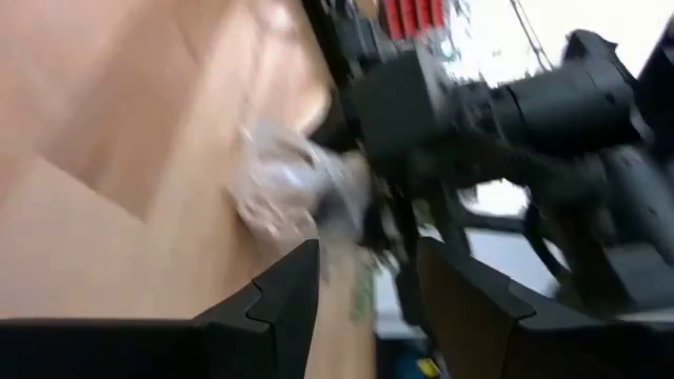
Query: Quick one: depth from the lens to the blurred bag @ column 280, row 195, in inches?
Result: 7.8 inches.
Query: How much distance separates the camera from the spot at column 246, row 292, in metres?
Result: 0.068 metres.
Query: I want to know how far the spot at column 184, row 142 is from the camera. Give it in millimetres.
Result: 163 millimetres.
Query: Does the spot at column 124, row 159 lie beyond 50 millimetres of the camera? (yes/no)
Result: Yes.
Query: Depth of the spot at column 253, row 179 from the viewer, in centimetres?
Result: 20.3 centimetres.
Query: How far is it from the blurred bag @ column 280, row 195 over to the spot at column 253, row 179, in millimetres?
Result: 20 millimetres.
